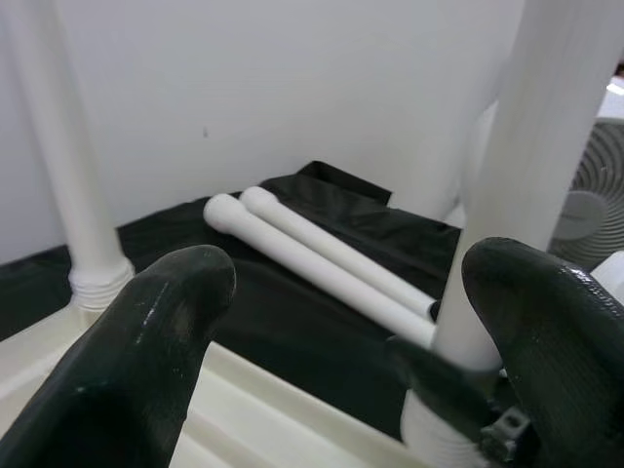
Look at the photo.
- depth from camera for the surface at (x=502, y=346)
Report lengths in m.
- 0.083 meters
- The surface at (x=350, y=425) from the surface at (x=174, y=274), distance in m?
- 0.219 meters
- Camera distance of the surface at (x=174, y=274) in m?
- 0.075 meters
